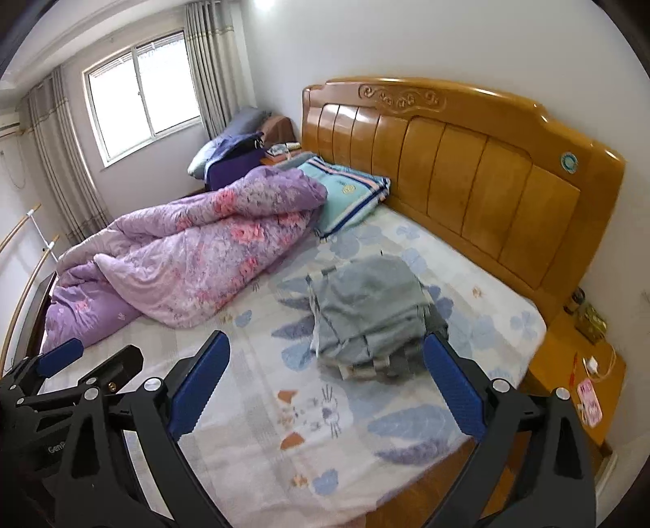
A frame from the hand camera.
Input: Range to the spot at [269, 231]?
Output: 0.888 metres
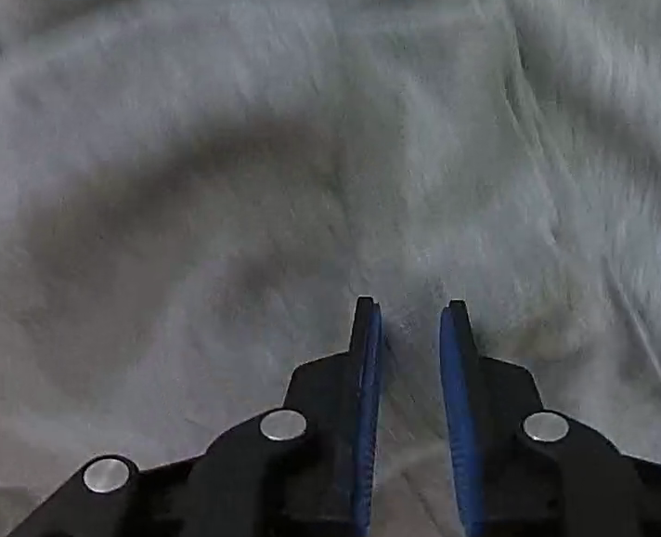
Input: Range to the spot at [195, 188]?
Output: 0.131 metres
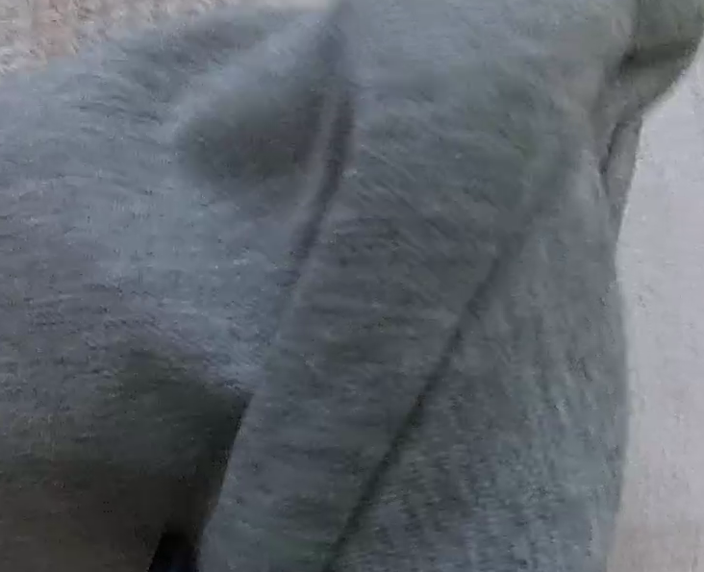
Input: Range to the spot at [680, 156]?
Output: 0.166 metres
